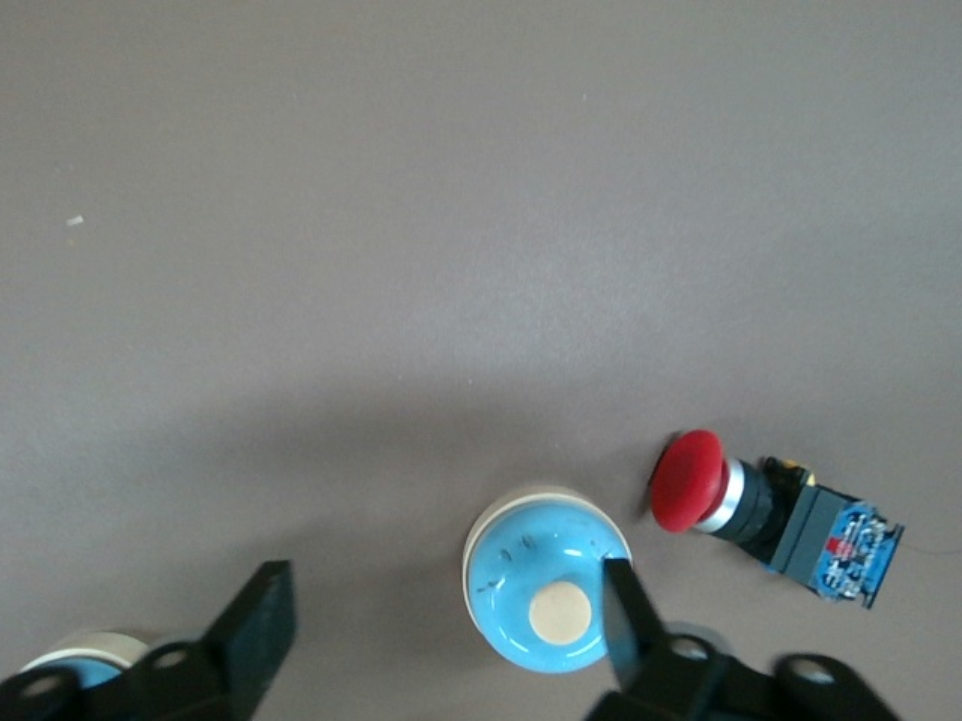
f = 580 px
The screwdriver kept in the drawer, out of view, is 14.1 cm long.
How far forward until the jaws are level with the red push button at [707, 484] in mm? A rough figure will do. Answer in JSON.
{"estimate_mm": 29}

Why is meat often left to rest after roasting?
Resting lets the juices settle back through the meat, so it stays moist when carved.

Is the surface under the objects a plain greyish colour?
Yes, the surface is a plain grey.

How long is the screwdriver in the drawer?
14.1 cm

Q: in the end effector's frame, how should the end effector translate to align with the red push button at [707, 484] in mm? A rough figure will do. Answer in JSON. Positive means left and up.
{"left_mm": -85, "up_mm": 16}

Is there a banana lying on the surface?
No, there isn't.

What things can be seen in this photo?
A red push button with a black and blue body, two round blue objects with pale rims, and two black gripper fingers are on or above a grey surface.

